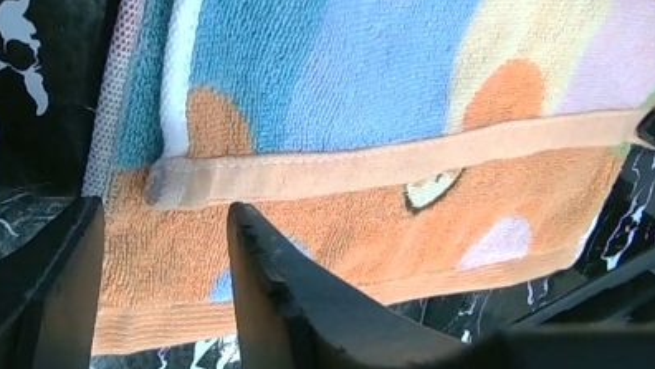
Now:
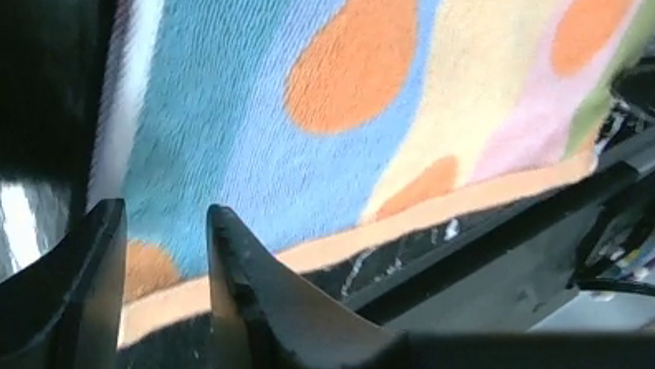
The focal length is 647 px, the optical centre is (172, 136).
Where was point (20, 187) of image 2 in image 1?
hidden
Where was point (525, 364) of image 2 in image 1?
on the gripper
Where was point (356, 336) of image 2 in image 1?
on the gripper
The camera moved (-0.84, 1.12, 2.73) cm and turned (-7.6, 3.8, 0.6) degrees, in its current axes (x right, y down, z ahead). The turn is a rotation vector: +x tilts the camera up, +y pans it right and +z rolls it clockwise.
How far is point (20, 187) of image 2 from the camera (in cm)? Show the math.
In image 1: hidden, so can't triangulate
Depth ~ 14.3 cm
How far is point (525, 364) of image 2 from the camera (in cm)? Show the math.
In image 1: it moves with the camera, so can't triangulate
Depth ~ 3.3 cm
